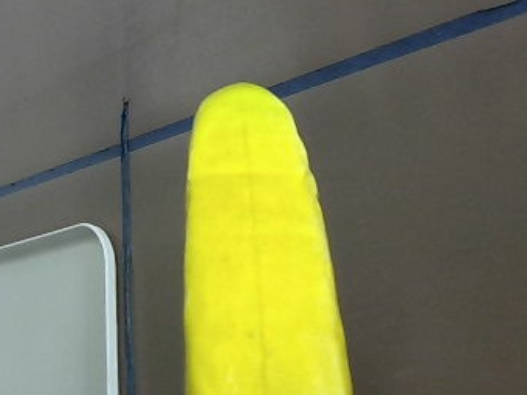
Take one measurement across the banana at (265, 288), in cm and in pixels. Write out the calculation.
Actual size: about 2.8 cm
Edge pixels: (185, 294), (334, 284)
Size in pixels = sqrt((334 - 185)^2 + (294 - 284)^2) = 149 px
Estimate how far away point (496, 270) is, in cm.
33.8
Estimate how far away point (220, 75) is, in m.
0.49
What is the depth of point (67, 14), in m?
0.65
